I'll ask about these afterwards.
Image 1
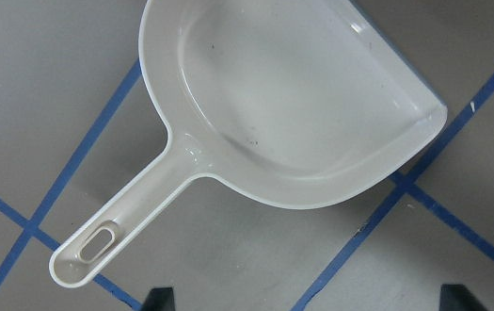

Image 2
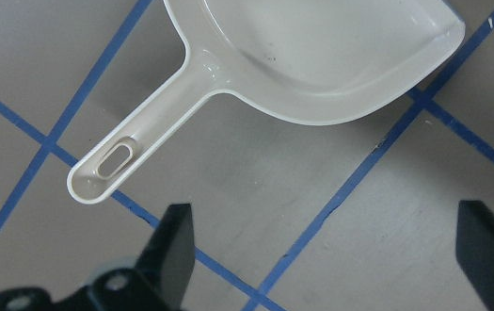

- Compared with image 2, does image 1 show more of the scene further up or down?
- up
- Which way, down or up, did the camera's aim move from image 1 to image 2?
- down
